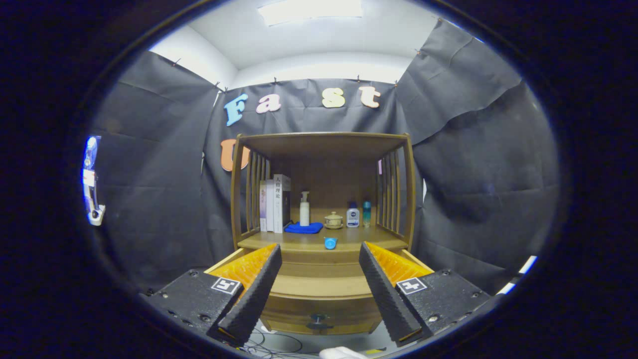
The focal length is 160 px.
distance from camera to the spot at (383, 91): 121.2 cm.
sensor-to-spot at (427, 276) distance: 6.4 cm.
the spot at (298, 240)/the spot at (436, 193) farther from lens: The spot at (436, 193).
